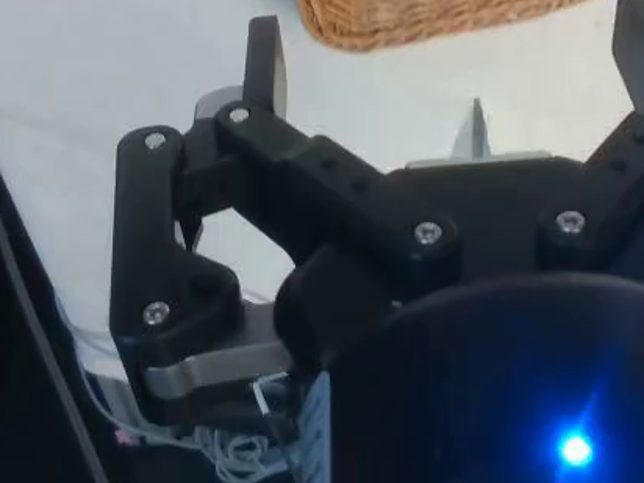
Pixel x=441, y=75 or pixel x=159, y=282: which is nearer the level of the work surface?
pixel x=441, y=75
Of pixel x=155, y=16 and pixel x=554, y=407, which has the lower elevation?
pixel x=155, y=16
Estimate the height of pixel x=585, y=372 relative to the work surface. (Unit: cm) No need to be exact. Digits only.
46
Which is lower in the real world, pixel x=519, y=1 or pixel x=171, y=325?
pixel x=519, y=1
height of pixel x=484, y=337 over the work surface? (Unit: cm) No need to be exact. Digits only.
46
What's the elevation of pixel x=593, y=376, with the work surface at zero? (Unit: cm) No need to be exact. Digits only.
46
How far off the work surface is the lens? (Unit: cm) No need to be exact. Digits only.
52
